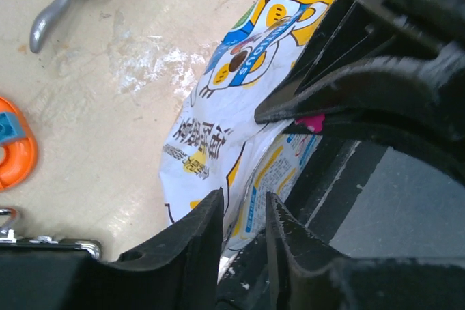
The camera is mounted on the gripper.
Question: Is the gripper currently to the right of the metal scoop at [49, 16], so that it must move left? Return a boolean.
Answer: true

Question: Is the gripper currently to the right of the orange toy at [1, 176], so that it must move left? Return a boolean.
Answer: true

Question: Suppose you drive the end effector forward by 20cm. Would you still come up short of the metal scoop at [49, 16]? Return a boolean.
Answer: true

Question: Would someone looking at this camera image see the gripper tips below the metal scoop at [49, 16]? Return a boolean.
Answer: true

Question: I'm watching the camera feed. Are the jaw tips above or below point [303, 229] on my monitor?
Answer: above

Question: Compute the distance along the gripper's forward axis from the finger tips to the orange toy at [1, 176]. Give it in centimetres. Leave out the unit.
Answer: 13.1

